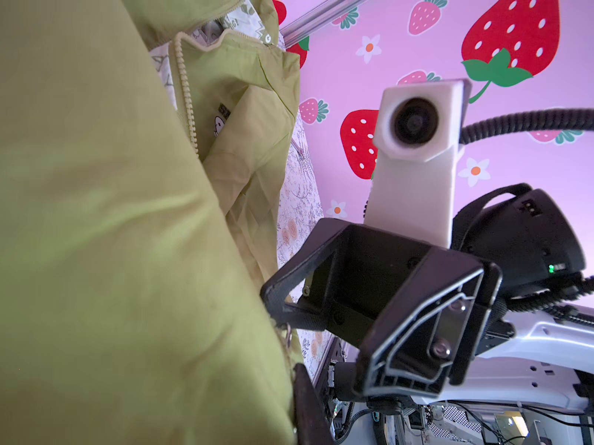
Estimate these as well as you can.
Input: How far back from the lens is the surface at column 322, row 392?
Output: about 0.434 m
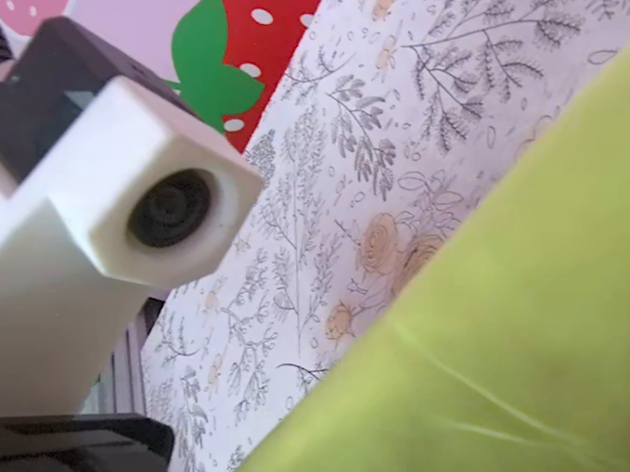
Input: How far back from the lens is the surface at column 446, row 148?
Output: about 0.264 m
